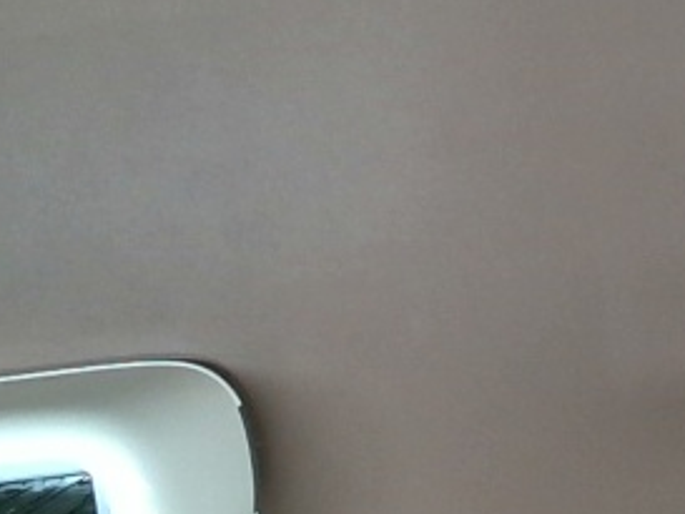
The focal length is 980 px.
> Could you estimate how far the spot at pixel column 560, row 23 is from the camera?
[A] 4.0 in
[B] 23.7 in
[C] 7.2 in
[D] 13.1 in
[B]
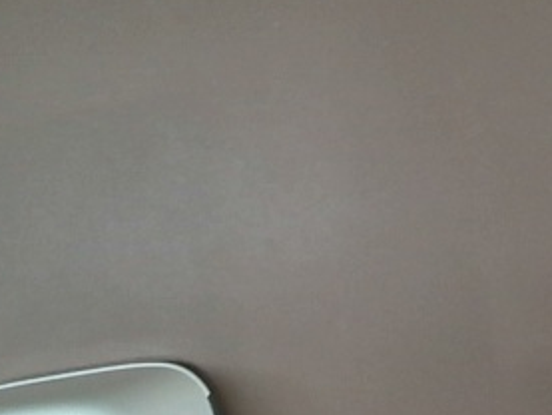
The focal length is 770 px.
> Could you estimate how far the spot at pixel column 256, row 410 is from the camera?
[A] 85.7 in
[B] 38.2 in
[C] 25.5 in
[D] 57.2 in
[C]
